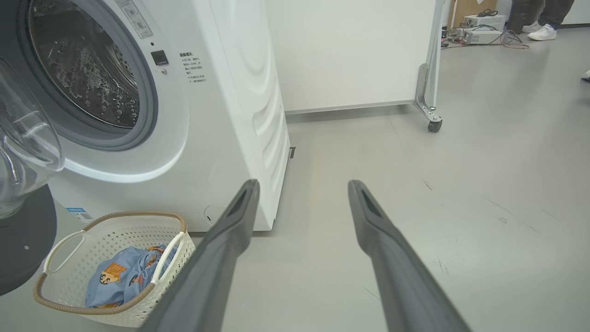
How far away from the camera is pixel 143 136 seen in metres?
0.459

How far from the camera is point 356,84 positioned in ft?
3.150

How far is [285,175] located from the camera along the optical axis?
0.831 meters

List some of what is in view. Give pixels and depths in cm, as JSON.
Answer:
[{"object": "basket", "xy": [69, 277], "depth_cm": 48.8}]

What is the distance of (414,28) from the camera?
813 mm

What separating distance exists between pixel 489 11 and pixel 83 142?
3.417 meters

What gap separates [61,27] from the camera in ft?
1.638

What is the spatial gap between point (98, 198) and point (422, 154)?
3.300 feet

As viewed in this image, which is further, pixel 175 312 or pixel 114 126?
pixel 114 126

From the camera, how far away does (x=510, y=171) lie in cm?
67.3

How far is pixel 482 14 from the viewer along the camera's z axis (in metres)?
2.127

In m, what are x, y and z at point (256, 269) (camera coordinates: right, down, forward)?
(-0.091, 0.217, 0.551)

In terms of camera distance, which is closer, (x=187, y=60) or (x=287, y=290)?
(x=187, y=60)

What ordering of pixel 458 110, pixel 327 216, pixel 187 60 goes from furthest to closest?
1. pixel 458 110
2. pixel 327 216
3. pixel 187 60

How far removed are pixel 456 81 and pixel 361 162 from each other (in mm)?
975

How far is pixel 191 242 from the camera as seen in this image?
20.38 inches

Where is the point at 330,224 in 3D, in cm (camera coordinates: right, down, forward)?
(10.2, 11.8, 62.6)

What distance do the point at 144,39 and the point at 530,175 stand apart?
3.336 ft
